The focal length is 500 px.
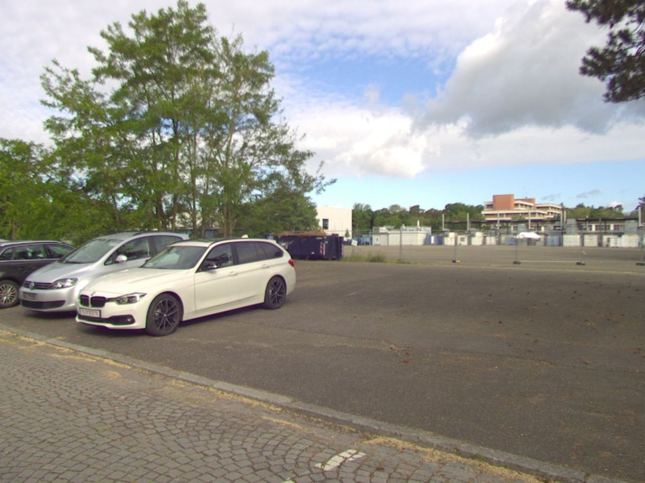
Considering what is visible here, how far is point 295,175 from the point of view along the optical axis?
22801 millimetres

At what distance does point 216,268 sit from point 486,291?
6.82 m

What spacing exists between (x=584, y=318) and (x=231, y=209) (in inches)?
517

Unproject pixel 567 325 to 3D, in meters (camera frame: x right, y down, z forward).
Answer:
(3.84, 1.28, 8.36)

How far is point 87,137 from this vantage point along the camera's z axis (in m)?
16.3

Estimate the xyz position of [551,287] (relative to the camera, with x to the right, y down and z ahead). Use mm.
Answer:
(5607, 1084, 13029)

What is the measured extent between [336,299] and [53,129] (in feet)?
39.3

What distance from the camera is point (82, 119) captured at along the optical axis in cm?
1583

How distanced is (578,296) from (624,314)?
225 centimetres

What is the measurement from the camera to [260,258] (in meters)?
9.90

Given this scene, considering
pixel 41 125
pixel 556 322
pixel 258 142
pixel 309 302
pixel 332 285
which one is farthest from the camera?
pixel 258 142

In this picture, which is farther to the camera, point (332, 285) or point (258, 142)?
point (258, 142)

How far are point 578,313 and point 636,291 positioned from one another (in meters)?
3.82

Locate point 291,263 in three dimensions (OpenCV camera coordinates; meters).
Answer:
(-0.68, 0.46, 10.59)

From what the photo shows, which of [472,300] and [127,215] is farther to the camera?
[127,215]

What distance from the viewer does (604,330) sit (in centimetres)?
791

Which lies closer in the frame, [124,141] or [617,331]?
[617,331]

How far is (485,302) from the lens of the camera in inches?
413

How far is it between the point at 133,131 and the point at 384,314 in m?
12.1

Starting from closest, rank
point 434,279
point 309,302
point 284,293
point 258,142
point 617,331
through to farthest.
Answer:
point 617,331 → point 284,293 → point 309,302 → point 434,279 → point 258,142

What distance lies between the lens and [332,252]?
1256 inches

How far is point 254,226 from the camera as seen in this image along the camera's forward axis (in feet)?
77.7

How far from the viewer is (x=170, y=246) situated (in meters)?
9.42
